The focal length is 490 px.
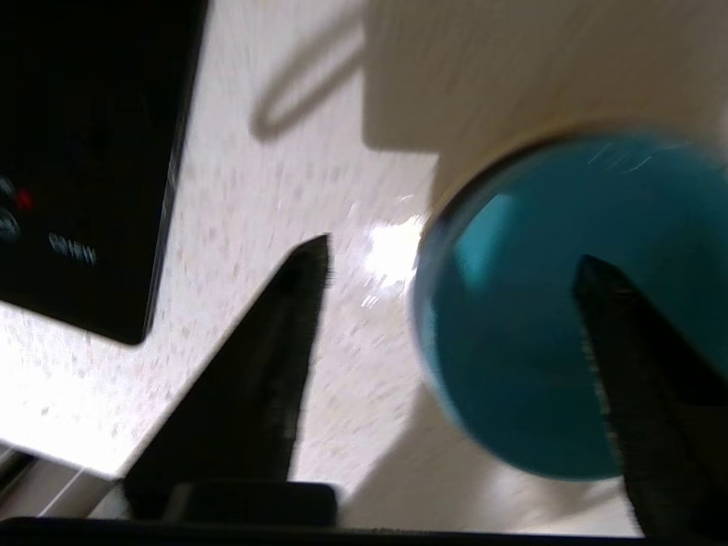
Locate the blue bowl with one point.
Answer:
(525, 342)

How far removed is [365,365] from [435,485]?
0.283 feet

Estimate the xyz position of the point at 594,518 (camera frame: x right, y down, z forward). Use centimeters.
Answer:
(12.9, 13.8, 26.2)

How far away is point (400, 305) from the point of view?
232 mm

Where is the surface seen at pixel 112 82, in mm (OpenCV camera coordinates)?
(-101, -77, 208)

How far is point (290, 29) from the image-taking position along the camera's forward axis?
0.641 feet

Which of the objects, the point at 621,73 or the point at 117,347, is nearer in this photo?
the point at 621,73

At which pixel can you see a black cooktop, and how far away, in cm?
(48,152), 22.3 cm

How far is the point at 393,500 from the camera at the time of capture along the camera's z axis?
0.28 m

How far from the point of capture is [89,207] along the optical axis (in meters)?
0.23

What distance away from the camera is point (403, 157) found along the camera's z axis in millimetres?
206

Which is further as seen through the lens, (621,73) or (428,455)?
(428,455)

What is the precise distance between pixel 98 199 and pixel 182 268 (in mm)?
46

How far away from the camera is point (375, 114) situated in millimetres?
202

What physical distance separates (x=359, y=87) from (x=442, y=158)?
0.04 m

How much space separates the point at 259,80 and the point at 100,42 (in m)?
0.06

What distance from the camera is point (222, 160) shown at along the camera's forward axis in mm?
220

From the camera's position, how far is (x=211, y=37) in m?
0.20
